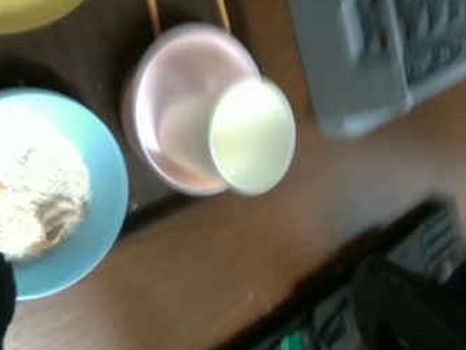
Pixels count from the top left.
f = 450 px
Q: Relative to where the hand is now, is the cup at (215,121) left or right?
A: right
Q: how far r the fingers from the light-blue bowl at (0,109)
Use millimeters.
A: 212 millimeters
Q: By how much should the gripper move forward to bring its tips level with the cup at (215,121), in millimeters?
A: 207 millimeters
